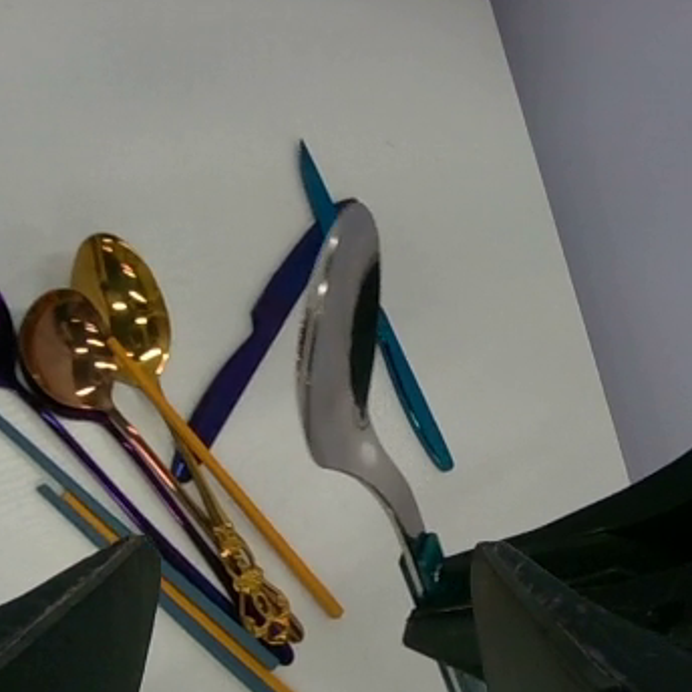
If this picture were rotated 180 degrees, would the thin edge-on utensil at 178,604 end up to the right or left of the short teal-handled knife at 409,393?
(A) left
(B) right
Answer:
B
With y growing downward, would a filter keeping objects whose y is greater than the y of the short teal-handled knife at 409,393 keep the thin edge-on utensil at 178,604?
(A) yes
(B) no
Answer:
A
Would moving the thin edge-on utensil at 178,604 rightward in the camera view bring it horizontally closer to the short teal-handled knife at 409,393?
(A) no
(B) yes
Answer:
B
